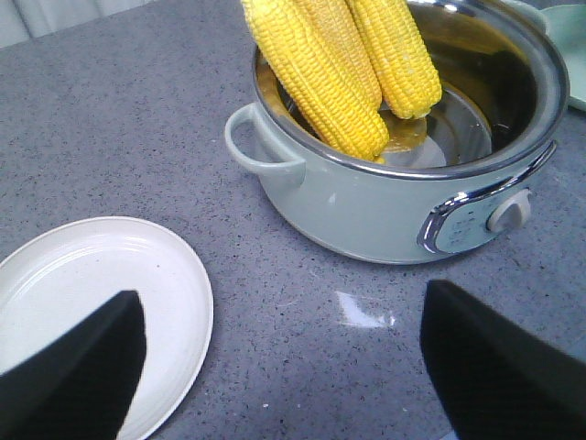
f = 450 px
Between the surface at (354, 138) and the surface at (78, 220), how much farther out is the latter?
That's about 6.9 cm.
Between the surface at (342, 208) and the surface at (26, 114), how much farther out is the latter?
That's about 19.6 cm.
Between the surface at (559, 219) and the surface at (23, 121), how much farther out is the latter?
That's about 9.2 cm.
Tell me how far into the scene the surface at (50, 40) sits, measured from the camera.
Roughly 61.4 cm.
